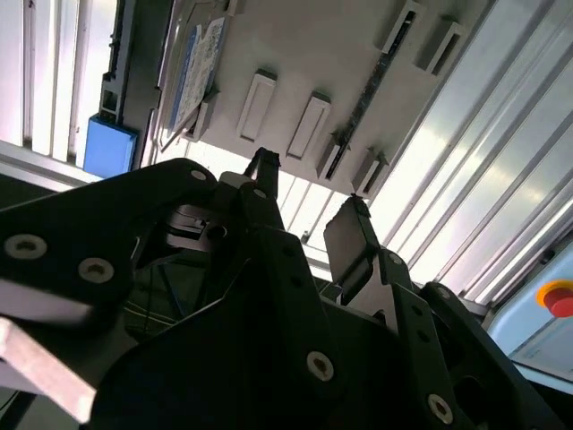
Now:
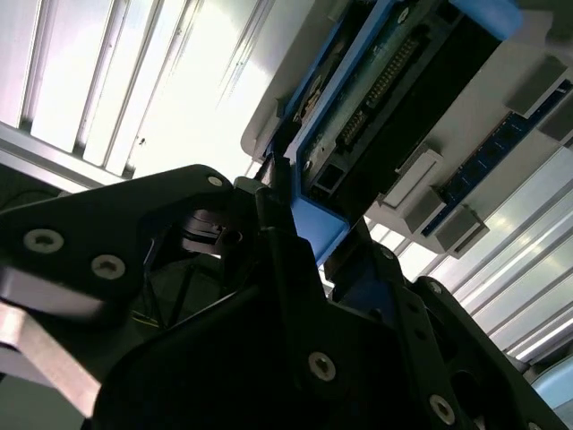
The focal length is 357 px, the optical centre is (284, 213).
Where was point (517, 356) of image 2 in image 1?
[477, 300]
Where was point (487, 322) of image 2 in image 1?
[433, 265]
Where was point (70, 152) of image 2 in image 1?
[21, 146]
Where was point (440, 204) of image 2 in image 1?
[334, 147]
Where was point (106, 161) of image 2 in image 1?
[52, 150]
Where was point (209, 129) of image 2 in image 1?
hidden
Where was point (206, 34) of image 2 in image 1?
[103, 27]
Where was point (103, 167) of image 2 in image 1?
[50, 156]
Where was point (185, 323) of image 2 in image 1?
on the gripper
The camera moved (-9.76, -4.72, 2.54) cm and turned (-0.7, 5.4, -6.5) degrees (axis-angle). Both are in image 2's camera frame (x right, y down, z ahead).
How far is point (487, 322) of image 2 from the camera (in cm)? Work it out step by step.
In image 1: (433, 265)
Lens distortion: small
With the camera's turn undone = (433, 265) rotated by (0.7, -5.4, 6.5) degrees = (388, 273)
Disparity in x = 388 - 487 = -99 px
Pixels from centre = 388 - 284 = 104 px
Depth = (focal length · move right - pixels from centre · move ahead) / disparity = (357 · (-9.76) - 104 · 2.54) / (-99) = (-3484.32 - 264.16) / (-99) = -3748.48 / (-99) = 37.9 cm
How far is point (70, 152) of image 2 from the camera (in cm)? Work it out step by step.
In image 1: (21, 146)
Lens distortion: small
With the camera's turn undone = (21, 146) rotated by (0.7, -5.4, 6.5) degrees = (-25, 102)
Disparity in x = -25 - 70 = -95 px
Pixels from centre = -25 - 284 = -309 px
Depth = (focal length · move right - pixels from centre · move ahead) / disparity = (357 · (-9.76) - (-309) · 2.54) / (-95) = (-3484.32 - (-784.86)) / (-95) = -2699.46 / (-95) = 28.4 cm
